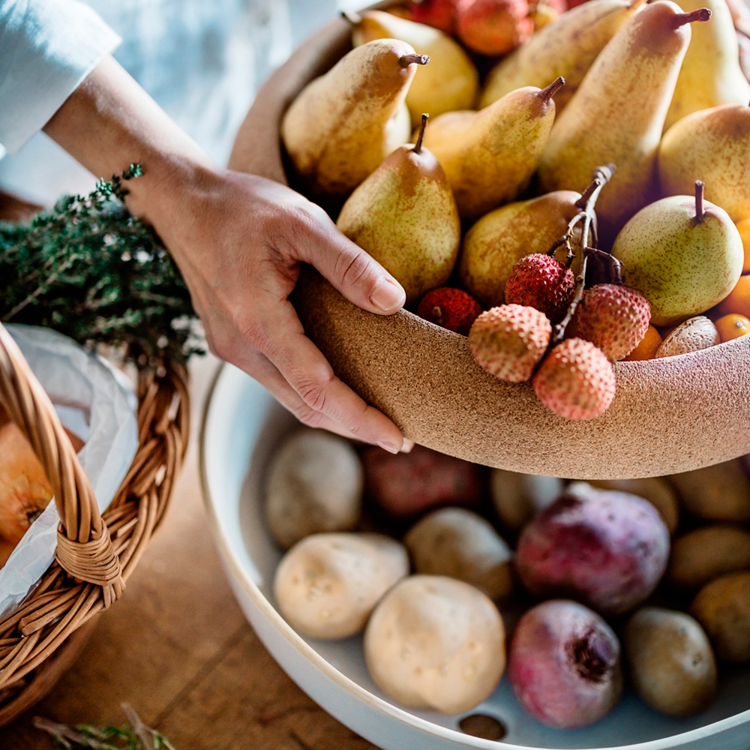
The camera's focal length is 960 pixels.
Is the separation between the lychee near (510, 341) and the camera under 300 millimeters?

No.

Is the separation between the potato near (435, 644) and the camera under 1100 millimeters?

Yes.

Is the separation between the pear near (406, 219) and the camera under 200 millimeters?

No.

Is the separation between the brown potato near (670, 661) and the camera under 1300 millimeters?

Yes.

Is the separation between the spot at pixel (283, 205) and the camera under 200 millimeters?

No.

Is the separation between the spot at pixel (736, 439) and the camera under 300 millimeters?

No.

